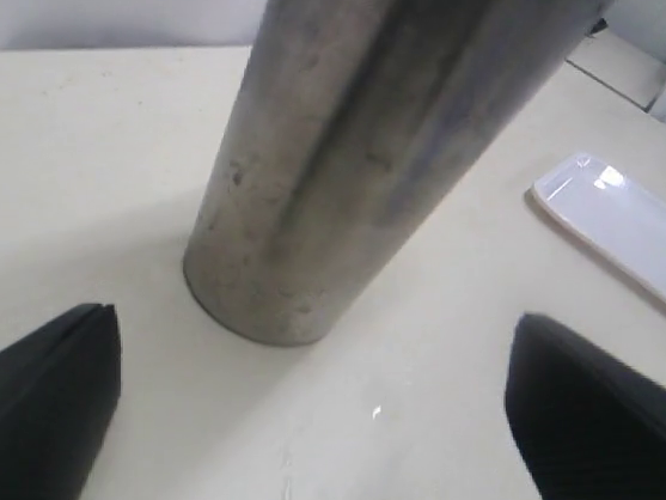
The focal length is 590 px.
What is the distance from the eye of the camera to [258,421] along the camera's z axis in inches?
6.97

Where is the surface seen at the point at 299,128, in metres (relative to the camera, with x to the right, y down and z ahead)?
(-0.009, -0.031, 0.149)

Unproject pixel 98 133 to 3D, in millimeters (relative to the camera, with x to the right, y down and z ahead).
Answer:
(-100, -50, 248)

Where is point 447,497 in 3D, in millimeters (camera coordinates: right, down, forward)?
(36, 77, 189)

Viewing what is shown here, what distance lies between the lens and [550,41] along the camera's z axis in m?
0.134

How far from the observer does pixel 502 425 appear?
0.227 m

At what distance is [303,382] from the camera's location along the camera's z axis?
0.197 meters

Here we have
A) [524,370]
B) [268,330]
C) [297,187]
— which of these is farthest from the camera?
[268,330]

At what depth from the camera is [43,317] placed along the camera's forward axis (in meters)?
0.169

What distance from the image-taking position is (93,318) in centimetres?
10.6

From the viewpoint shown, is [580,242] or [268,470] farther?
[580,242]

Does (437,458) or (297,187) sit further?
(437,458)

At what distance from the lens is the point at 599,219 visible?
0.454 metres

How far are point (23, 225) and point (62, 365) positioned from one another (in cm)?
11.6

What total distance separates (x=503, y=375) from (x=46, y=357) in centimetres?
20.0

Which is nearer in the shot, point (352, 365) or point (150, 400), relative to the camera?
point (150, 400)

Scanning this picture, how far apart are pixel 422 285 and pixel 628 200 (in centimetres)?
33.6

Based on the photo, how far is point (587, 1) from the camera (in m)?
0.129

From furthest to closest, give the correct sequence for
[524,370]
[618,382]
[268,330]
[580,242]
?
[580,242] > [268,330] > [524,370] > [618,382]

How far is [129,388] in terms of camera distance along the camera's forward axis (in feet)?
0.543

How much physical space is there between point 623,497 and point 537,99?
2.169 feet

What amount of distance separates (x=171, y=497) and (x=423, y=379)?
10.7 cm

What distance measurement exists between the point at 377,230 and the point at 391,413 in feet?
0.231
